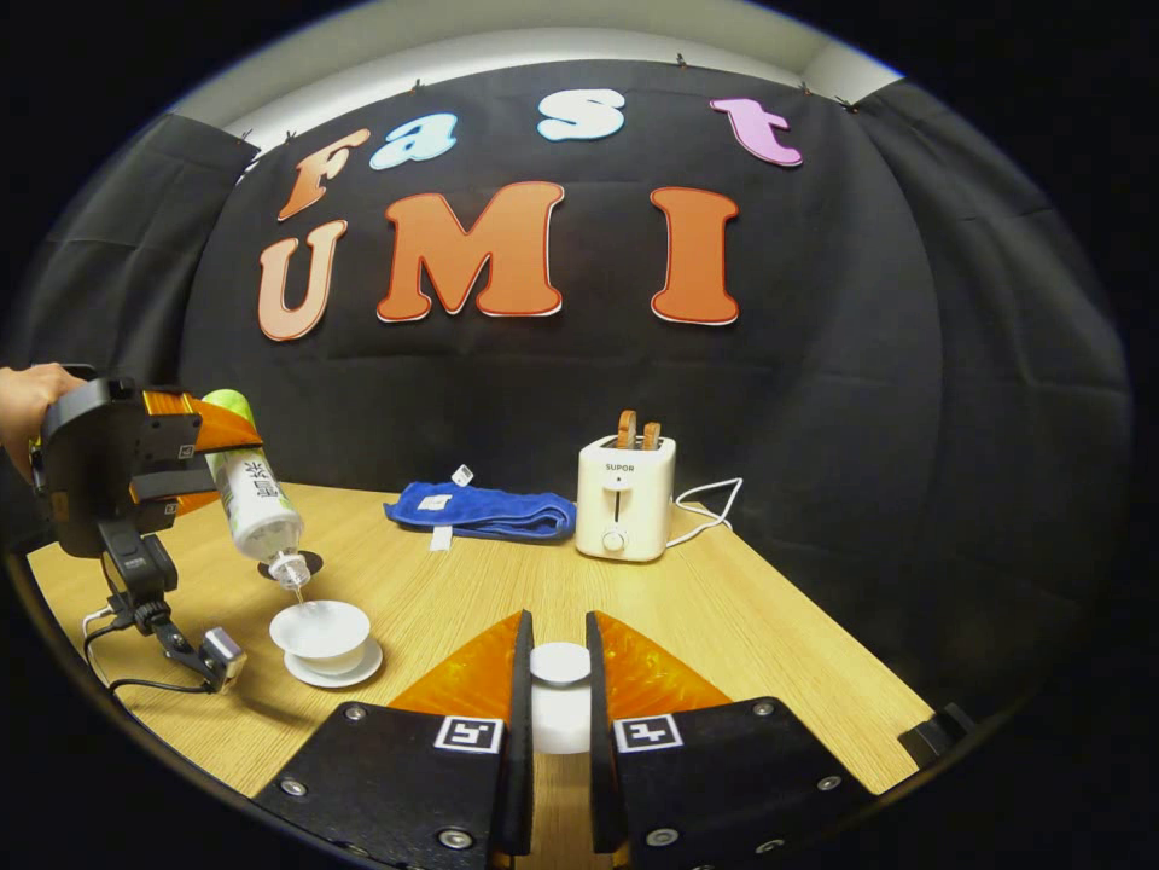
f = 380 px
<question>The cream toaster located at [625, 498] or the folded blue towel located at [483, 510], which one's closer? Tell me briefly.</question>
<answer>The cream toaster.</answer>
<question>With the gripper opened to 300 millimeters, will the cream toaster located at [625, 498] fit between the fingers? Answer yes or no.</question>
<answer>yes</answer>
